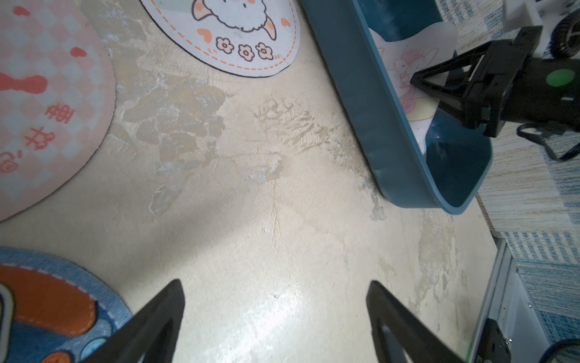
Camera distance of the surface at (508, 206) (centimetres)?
43.0 centimetres.
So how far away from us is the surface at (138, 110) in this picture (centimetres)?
14.9 centimetres.
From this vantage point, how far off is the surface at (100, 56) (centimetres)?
14.3 centimetres.
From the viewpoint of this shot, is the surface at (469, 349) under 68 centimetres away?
Yes.
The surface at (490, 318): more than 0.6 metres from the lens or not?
No.
